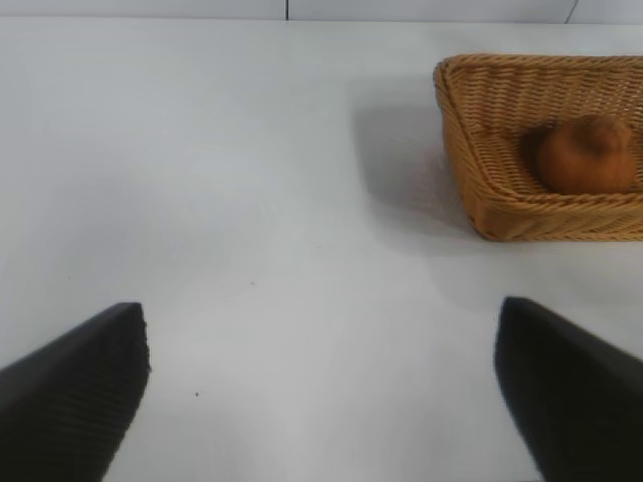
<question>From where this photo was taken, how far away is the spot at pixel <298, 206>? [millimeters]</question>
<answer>481 mm.</answer>
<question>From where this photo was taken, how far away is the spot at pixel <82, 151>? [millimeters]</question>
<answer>503 mm.</answer>
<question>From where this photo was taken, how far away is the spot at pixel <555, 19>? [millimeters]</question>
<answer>741 mm.</answer>
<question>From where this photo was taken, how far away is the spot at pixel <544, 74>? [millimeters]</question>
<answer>522 mm.</answer>
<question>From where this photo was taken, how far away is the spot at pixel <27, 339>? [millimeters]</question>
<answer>374 mm.</answer>
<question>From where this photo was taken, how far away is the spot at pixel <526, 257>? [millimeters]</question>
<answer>462 mm.</answer>
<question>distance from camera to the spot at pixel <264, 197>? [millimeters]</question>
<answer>485 mm.</answer>
